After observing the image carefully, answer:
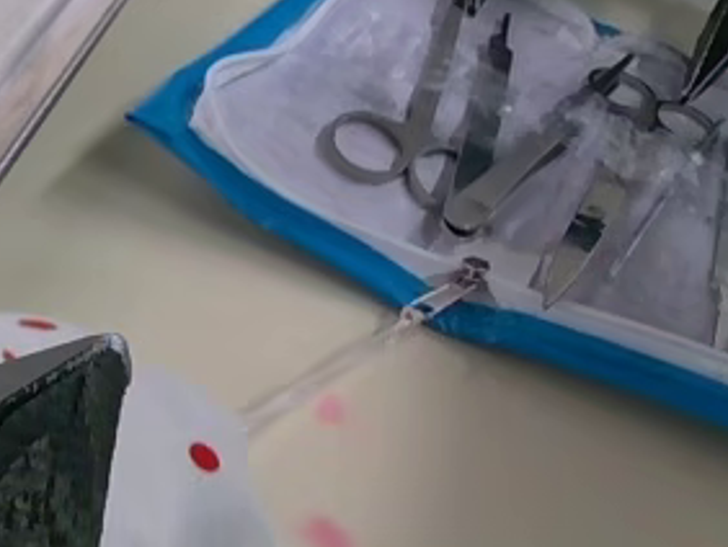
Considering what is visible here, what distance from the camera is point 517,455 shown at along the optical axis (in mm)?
216

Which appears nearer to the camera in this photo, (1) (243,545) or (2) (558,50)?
(1) (243,545)

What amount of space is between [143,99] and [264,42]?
4.3 cm

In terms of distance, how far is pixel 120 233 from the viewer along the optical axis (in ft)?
0.777

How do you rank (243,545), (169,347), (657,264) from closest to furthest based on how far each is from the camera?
(243,545) → (169,347) → (657,264)

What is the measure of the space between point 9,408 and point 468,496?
143 millimetres

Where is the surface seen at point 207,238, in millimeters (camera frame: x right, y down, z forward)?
(-37, -8, 242)

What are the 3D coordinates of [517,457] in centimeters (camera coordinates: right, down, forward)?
(3.3, 3.9, 21.6)

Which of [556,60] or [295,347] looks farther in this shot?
[556,60]

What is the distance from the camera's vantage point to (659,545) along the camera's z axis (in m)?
0.207

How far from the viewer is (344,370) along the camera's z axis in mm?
223

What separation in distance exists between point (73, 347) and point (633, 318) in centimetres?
18.0

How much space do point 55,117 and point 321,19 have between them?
0.091 m

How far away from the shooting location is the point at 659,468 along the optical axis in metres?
0.221

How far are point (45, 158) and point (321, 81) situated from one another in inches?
3.25

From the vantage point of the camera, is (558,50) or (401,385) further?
(558,50)

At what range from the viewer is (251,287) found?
0.767 feet

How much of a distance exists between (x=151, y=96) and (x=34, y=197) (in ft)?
0.135

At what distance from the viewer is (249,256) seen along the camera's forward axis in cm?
24.1

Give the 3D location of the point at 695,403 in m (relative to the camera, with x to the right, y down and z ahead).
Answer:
(0.073, 0.029, 0.223)

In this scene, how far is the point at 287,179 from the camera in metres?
0.256

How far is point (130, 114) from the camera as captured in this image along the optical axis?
25.2 cm

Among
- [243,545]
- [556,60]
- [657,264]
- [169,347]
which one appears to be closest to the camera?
[243,545]
